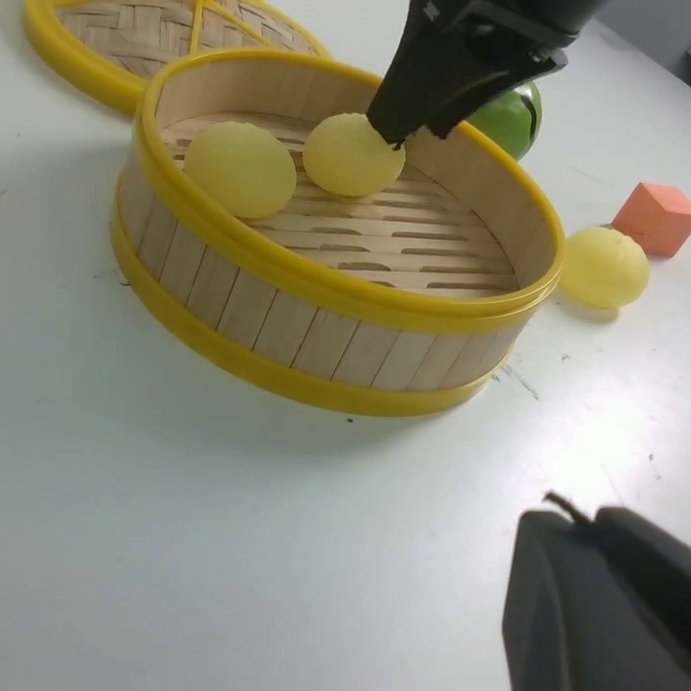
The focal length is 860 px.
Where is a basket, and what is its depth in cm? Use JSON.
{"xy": [360, 300], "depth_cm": 34.6}
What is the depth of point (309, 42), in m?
0.626
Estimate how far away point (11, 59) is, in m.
0.528
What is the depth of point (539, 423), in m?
0.431
